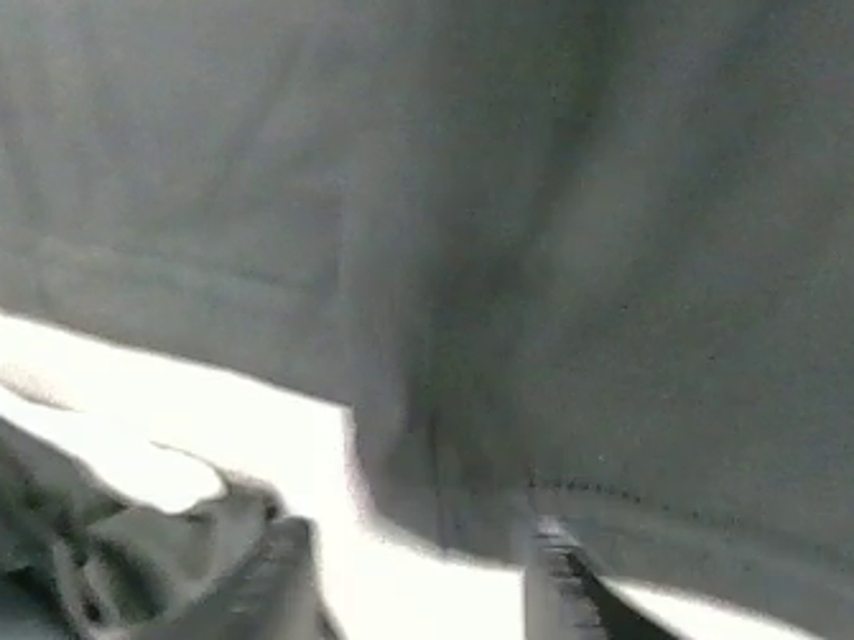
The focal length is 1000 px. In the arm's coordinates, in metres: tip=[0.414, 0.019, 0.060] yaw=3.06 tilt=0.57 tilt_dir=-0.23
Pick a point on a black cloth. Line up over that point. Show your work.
Black cloth: pixel (709, 172)
Where the gripper would land: (526, 404)
Error right in the image ≈ 0.021 m
Error up in the image ≈ 0.050 m
Image right, in the arm's axes = (cos(yaw), sin(yaw)) = (cos(3.06), sin(3.06)) = (-0.997, 0.082)
Image up, in the arm's axes = (-sin(yaw), cos(yaw)) = (-0.082, -0.997)
Move = error right × image right + error up × image up = 0.021 × (-0.997, 0.082) + 0.050 × (-0.082, -0.997) = (-0.025, -0.048) m
Target = tip + move = (0.414, 0.019) + (-0.025, -0.048) = (0.389, -0.029) m
Length of the move = √((-0.025)² + (-0.048)²) = 0.054 m
Lined up to begin with (within 0.02 m)? 0.054 ≥ 0.02, so no
